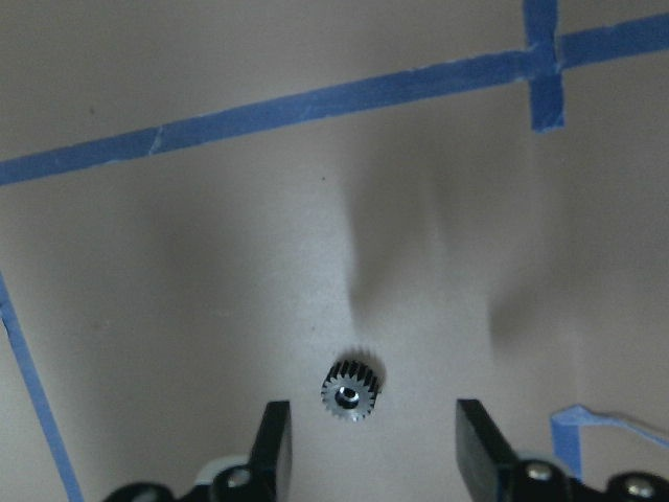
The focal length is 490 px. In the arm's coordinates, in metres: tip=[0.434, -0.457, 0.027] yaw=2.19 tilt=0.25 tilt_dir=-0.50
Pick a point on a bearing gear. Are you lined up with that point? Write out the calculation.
Bearing gear: pixel (352, 395)
Going straight down, the gripper lands at: (386, 376)
Error right in the image ≈ -0.013 m
Error up in the image ≈ -0.008 m
Image right, in the arm's axes = (cos(yaw), sin(yaw)) = (cos(2.19), sin(2.19)) = (-0.580, 0.814)
Image up, in the arm's axes = (-sin(yaw), cos(yaw)) = (-0.814, -0.580)
Move = error right · image right + error up · image up = -0.013 · (-0.580, 0.814) + (-0.008) · (-0.814, -0.580) = (0.014, -0.006) m
New position = tip + move = (0.434, -0.457) + (0.014, -0.006) = (0.448, -0.463) m
Distance to move = √(0.014² + (-0.006)²) = 0.015 m
Lined up (within 0.02 m)? 0.015 < 0.02, so yes
